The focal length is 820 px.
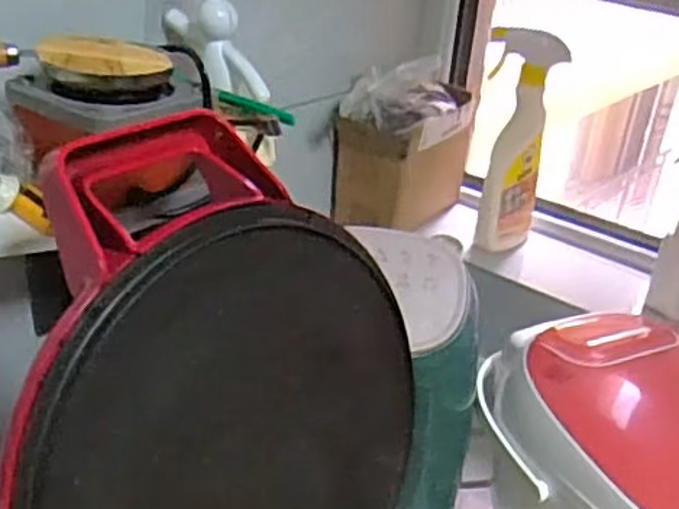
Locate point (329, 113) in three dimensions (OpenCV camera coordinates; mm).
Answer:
(-12, -176, 1057)

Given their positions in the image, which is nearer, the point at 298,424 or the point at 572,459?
the point at 298,424

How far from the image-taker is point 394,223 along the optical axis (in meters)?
1.066

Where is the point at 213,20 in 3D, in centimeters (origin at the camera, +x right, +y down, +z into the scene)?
(-11.1, -20.6, 75.7)

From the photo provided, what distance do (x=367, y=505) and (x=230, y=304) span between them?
21.9cm

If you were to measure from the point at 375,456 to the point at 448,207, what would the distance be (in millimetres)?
575

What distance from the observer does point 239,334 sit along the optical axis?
1.795 ft

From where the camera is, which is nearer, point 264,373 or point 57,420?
point 57,420

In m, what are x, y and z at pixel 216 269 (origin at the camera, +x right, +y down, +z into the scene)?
(-0.077, 0.010, 0.523)

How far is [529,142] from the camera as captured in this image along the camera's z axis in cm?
101.8

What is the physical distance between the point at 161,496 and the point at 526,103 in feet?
2.247

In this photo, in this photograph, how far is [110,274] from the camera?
1.499 ft

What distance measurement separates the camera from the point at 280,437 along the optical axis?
58.6cm

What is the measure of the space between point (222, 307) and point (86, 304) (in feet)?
0.343

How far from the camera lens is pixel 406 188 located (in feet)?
3.427

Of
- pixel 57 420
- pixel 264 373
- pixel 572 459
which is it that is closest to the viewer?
pixel 57 420

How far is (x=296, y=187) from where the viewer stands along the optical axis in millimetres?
1074

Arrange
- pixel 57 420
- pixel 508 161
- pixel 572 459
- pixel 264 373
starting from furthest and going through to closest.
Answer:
pixel 508 161 > pixel 572 459 > pixel 264 373 > pixel 57 420

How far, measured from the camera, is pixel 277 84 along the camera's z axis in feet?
3.194

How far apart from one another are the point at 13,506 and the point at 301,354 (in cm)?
22.5

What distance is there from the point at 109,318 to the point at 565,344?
0.465 metres

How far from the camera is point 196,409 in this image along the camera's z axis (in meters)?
0.530
